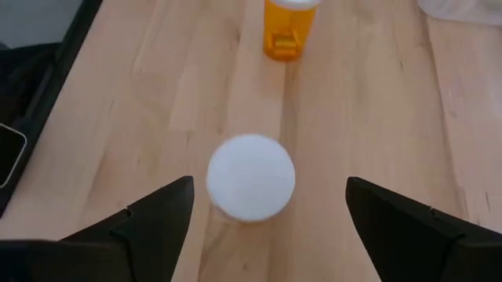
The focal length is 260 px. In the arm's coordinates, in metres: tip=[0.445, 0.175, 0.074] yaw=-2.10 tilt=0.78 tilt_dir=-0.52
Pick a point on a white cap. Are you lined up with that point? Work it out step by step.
White cap: at (249, 180)
Where the gripper would land if lowered vertically: (271, 193)
Offset right in the image ≈ -0.010 m
Offset up in the image ≈ 0.006 m
Image right, in the arm's axes = (cos(yaw), sin(yaw)) = (cos(-2.10), sin(-2.10)) = (-0.505, -0.863)
Image up, in the arm's axes = (-sin(yaw), cos(yaw)) = (0.863, -0.505)
Move = offset right * image right + offset up * image up = -0.010 * (-0.505, -0.863) + 0.006 * (0.863, -0.505) = (0.010, 0.006) m
Target = tip + move = (0.445, 0.175) + (0.010, 0.006) = (0.455, 0.181) m
Length of the move = sqrt(0.010^2 + 0.006^2) = 0.012 m
Lined up (within 0.02 m)? 0.012 < 0.02, so yes
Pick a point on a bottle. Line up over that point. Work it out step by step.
Bottle: at (290, 14)
Where the gripper would land if lowered vertically: (271, 193)
Offset right in the image ≈ 0.021 m
Offset up in the image ≈ 0.141 m
Image right, in the arm's axes = (cos(yaw), sin(yaw)) = (cos(-2.10), sin(-2.10)) = (-0.505, -0.863)
Image up, in the arm's axes = (-sin(yaw), cos(yaw)) = (0.863, -0.505)
Move = offset right * image right + offset up * image up = 0.021 * (-0.505, -0.863) + 0.141 * (0.863, -0.505) = (0.111, -0.089) m
Target = tip + move = (0.445, 0.175) + (0.111, -0.089) = (0.556, 0.086) m
Length of the move = sqrt(0.111^2 + (-0.089)^2) = 0.142 m
Lined up before moving (within 0.02 m)? 0.142 >= 0.02, so no
